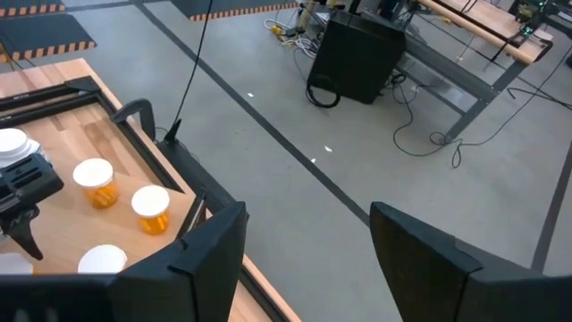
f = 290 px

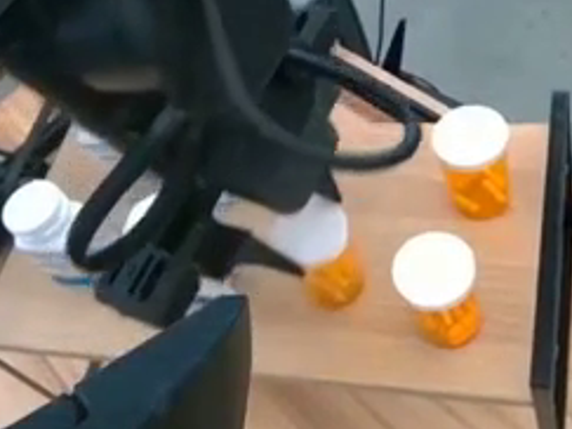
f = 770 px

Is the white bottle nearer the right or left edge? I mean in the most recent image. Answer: left
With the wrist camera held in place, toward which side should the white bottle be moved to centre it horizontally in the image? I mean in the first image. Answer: right
